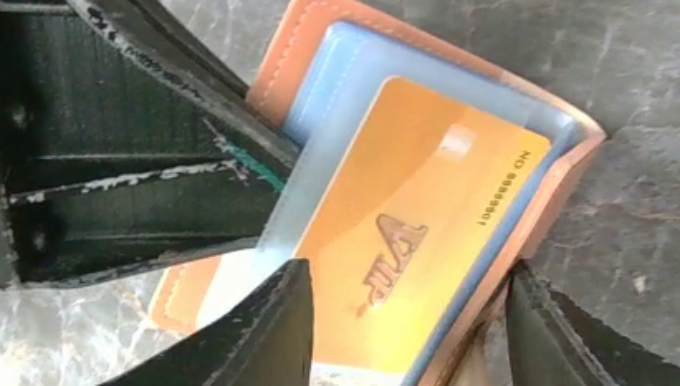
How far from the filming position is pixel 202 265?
0.641 feet

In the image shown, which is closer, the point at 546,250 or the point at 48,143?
the point at 48,143

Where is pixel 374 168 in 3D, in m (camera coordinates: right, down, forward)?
(0.009, -0.006, 0.168)

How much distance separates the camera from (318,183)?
173 mm

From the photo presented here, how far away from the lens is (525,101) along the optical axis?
16.2 cm

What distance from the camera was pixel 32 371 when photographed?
0.32 metres

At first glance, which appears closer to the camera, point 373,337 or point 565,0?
point 373,337

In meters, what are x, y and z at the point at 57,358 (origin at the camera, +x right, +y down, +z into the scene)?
(-0.118, 0.070, 0.315)

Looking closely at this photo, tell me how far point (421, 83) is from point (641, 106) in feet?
0.25

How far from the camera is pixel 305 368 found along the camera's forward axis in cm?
14.0

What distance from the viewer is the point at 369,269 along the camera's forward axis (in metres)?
0.17

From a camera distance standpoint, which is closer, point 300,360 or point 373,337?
point 300,360

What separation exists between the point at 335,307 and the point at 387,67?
0.06m

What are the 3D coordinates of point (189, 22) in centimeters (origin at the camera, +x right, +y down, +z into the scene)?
(-6.0, -6.9, 29.8)

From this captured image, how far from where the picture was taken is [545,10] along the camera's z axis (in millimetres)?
217

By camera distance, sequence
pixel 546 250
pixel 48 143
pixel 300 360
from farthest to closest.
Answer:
pixel 546 250 → pixel 48 143 → pixel 300 360

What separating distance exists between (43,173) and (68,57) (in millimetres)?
26

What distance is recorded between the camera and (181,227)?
0.584 feet

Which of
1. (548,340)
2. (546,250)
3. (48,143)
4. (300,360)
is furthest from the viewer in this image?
(546,250)

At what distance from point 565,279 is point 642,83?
0.200ft

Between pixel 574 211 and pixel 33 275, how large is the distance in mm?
142

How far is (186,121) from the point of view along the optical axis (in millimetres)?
165
